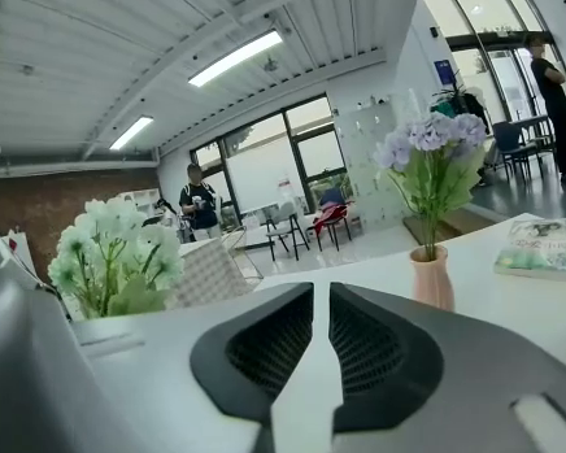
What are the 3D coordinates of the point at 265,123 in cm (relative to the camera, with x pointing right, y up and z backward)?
(-39.6, 194.4, -348.7)

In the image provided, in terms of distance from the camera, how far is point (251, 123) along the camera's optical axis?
358.2 centimetres

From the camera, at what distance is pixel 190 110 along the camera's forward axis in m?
3.024

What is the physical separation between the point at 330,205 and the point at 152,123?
132.59 inches

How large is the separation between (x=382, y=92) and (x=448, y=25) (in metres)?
2.215

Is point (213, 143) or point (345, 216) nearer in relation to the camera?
point (345, 216)

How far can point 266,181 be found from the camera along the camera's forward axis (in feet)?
12.377

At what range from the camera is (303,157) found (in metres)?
3.373

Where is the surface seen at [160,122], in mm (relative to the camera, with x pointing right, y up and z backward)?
(-2271, 1723, -3034)

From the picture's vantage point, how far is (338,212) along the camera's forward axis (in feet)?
8.484

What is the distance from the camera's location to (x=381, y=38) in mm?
1862

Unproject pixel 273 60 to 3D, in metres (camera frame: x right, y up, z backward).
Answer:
(-0.252, 2.376, -2.272)

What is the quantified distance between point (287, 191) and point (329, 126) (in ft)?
4.506

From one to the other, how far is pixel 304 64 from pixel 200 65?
5.301ft

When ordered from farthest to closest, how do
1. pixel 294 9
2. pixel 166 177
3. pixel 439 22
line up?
pixel 166 177 → pixel 439 22 → pixel 294 9

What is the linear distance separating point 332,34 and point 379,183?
7.470 feet

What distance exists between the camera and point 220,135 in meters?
3.822

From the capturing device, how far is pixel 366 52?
7.615ft

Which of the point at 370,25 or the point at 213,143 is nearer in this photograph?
the point at 370,25

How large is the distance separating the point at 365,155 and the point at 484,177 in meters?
1.948

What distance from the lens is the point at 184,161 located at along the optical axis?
415.8 cm

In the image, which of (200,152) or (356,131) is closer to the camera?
(356,131)

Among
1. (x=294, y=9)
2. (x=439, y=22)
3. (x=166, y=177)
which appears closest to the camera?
(x=294, y=9)
